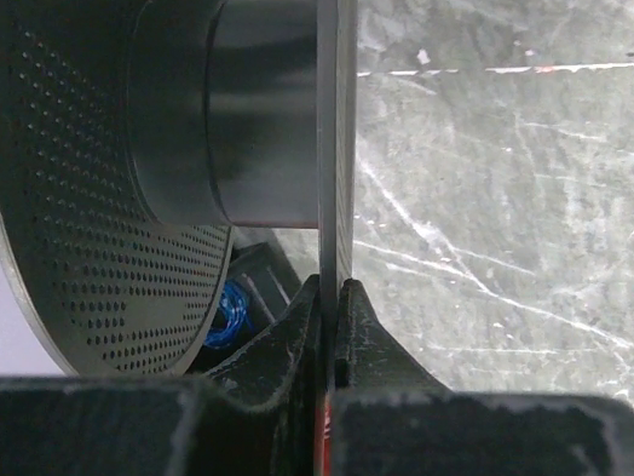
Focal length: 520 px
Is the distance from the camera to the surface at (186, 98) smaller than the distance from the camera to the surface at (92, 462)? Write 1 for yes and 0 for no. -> 0
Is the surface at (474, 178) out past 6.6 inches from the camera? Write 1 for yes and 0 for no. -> 1
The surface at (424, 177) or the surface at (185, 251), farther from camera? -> The surface at (424, 177).
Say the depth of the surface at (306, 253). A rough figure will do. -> 17 inches.
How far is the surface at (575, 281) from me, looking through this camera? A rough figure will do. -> 13 inches.
